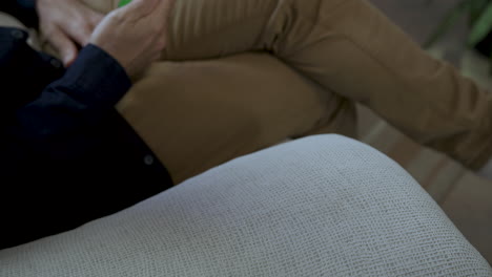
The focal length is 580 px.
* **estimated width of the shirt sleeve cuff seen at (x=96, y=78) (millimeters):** 95
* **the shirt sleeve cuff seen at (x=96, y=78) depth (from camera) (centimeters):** 87.8
